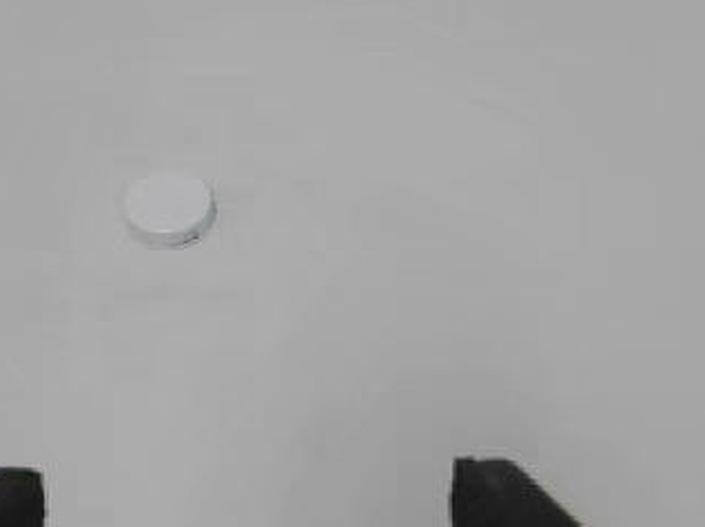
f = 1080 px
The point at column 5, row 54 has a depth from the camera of 55 centimeters.
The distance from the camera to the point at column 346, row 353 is 44 centimeters.
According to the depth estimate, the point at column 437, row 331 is 45 centimeters from the camera.
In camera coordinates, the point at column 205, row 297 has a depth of 45 centimeters.
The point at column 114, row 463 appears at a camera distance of 40 centimeters.
